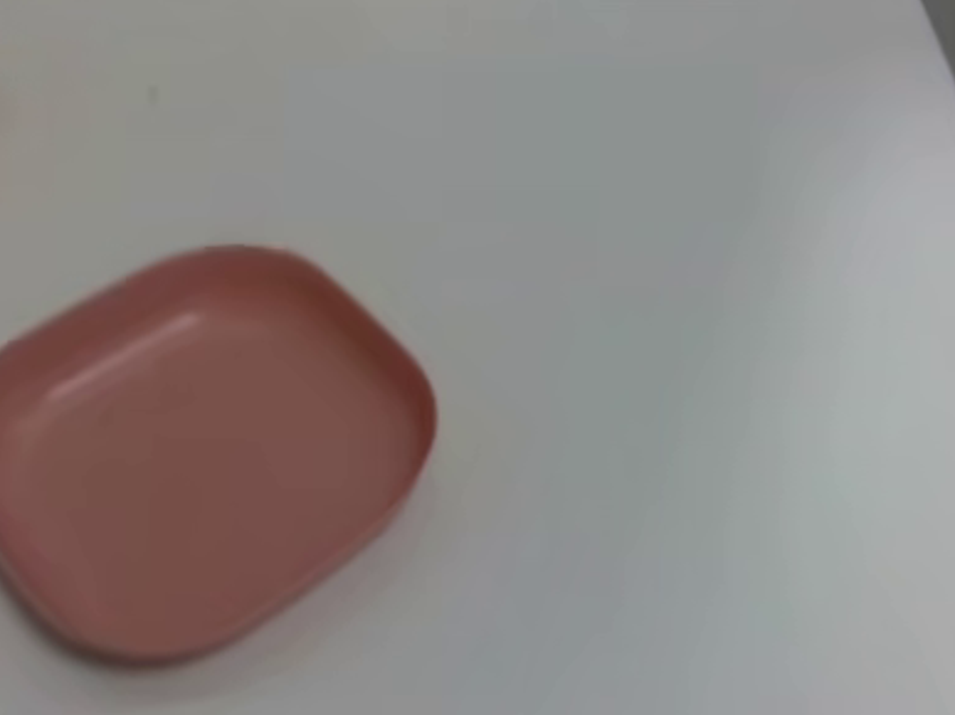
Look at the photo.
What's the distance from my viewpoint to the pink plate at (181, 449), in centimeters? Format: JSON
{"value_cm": 47.7}

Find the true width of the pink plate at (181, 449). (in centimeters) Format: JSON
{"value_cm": 13.8}

